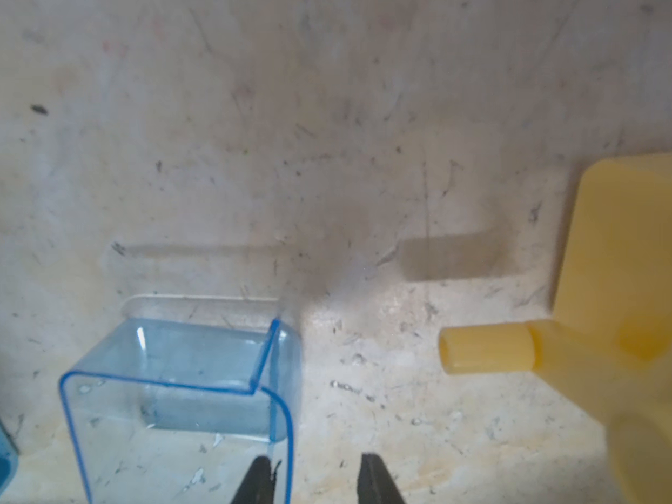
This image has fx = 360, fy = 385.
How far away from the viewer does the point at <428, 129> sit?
9 centimeters
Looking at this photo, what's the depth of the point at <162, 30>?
8 centimeters
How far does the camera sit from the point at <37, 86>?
8 centimeters
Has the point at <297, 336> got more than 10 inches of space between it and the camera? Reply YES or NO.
NO
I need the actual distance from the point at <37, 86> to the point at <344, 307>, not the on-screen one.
9 centimeters
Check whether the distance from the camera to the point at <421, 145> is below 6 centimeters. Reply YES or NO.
NO
